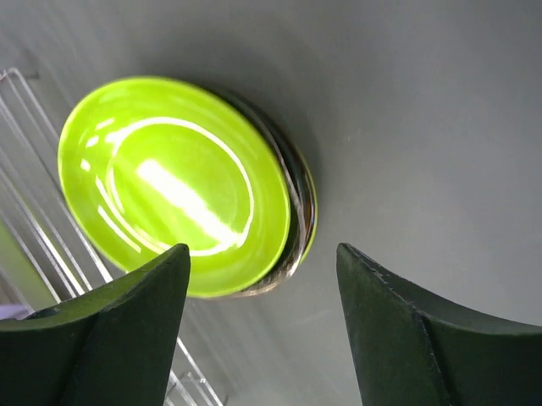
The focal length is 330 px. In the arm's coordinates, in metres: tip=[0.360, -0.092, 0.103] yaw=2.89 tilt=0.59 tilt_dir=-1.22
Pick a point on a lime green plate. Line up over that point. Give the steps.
Lime green plate: at (164, 168)
Going straight down, the gripper lands at: (295, 208)
Gap right in the image ≈ -0.088 m
Gap up in the image ≈ 0.014 m
Image right, in the arm's axes = (cos(yaw), sin(yaw)) = (cos(2.89), sin(2.89)) = (-0.969, 0.249)
Image up, in the arm's axes = (-sin(yaw), cos(yaw)) = (-0.249, -0.969)
Move = gap right · image right + gap up · image up = -0.088 · (-0.969, 0.249) + 0.014 · (-0.249, -0.969) = (0.082, -0.035) m
New position = tip + move = (0.360, -0.092) + (0.082, -0.035) = (0.442, -0.127) m
Length of the move = √(0.082² + (-0.035)²) = 0.089 m
Already lined up (within 0.02 m)? 0.089 ≥ 0.02, so no
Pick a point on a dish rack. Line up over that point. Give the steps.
Dish rack: at (59, 266)
Going straight down, the gripper lands at: (295, 208)
Gap right in the image ≈ -0.278 m
Gap up in the image ≈ -0.129 m
Image right, in the arm's axes = (cos(yaw), sin(yaw)) = (cos(2.89), sin(2.89)) = (-0.969, 0.249)
Image up, in the arm's axes = (-sin(yaw), cos(yaw)) = (-0.249, -0.969)
Move = gap right · image right + gap up · image up = -0.278 · (-0.969, 0.249) + (-0.129) · (-0.249, -0.969) = (0.302, 0.056) m
New position = tip + move = (0.360, -0.092) + (0.302, 0.056) = (0.662, -0.036) m
Length of the move = √(0.302² + 0.056²) = 0.307 m
Already lined up (within 0.02 m)? 0.307 ≥ 0.02, so no
